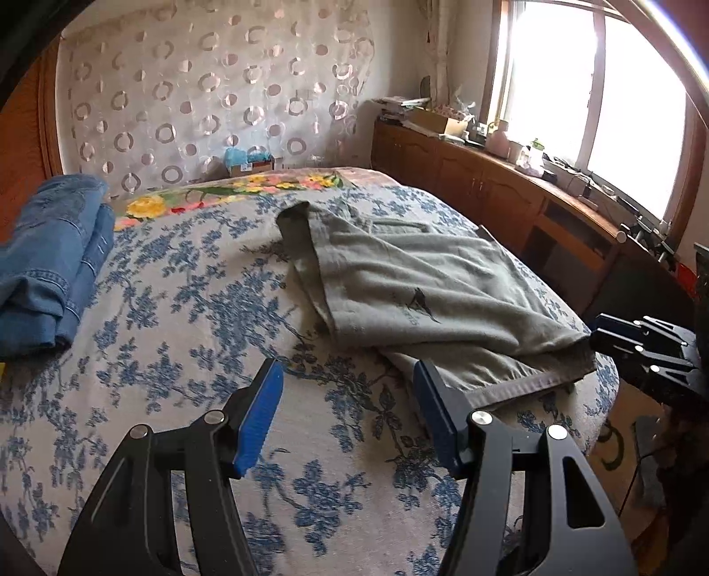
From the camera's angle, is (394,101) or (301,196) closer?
(301,196)

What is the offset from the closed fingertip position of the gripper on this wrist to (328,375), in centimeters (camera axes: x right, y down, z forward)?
(-1.2, 1.6, 4.3)

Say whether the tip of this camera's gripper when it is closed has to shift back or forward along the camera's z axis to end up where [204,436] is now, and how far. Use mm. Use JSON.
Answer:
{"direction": "back", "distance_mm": 68}

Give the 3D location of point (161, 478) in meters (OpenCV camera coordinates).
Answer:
(-0.052, 0.051, 0.051)

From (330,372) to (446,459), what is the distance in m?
0.116

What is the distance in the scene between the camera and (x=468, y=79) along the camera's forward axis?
129.2 cm

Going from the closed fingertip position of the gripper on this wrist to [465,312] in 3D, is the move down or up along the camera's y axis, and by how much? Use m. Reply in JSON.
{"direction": "up", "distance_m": 0.023}

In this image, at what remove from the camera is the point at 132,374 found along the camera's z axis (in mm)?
148

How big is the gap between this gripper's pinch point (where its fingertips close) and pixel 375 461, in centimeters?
5.8

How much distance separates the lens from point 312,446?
0.448 ft

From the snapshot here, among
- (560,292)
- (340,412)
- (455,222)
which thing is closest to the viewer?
(340,412)

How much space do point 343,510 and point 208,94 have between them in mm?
1992

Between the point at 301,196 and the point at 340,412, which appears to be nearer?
the point at 340,412

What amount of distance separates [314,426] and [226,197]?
3.405 feet

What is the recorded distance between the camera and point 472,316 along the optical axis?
0.200 m

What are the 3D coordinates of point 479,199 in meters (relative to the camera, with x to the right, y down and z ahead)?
(0.706, -0.529, 1.279)

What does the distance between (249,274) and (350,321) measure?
4.53 inches

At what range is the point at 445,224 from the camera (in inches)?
14.25

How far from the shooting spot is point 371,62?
1.436m

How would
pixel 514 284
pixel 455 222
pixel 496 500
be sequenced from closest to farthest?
pixel 496 500 < pixel 514 284 < pixel 455 222

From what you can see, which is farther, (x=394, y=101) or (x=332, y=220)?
(x=394, y=101)

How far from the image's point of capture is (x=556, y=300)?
0.262m

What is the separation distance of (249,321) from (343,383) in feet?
0.286

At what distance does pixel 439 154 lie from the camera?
4.644 ft

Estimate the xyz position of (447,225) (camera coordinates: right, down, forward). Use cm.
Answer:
(14.1, -10.2, 36.1)

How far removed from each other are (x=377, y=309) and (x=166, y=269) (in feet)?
0.704

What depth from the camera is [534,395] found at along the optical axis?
167 mm
